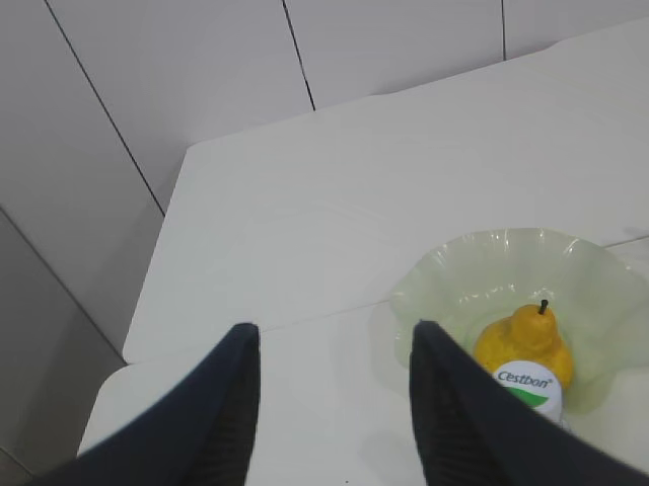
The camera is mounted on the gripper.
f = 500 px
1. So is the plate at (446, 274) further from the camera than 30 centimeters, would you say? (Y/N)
Y
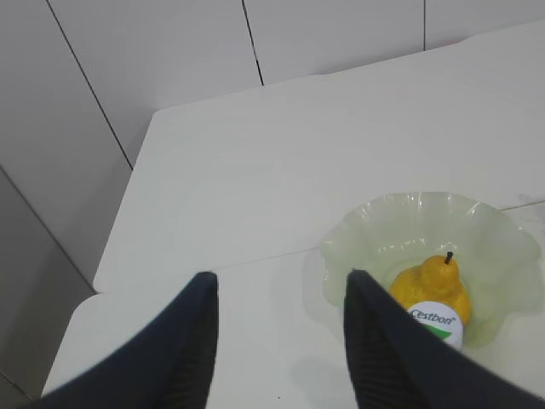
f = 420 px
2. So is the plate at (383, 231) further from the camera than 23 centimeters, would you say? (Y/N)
Y
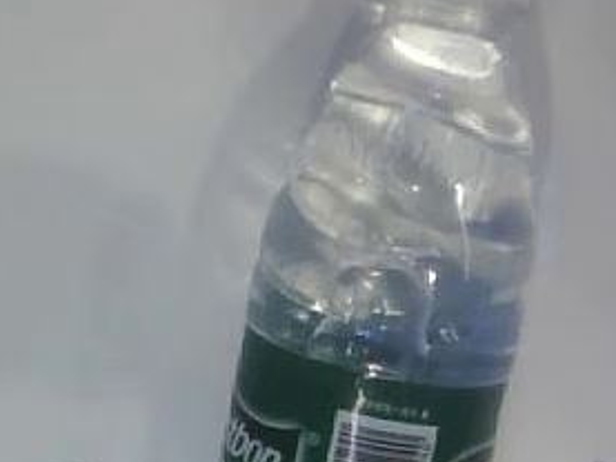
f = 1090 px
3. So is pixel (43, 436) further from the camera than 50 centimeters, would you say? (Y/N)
N
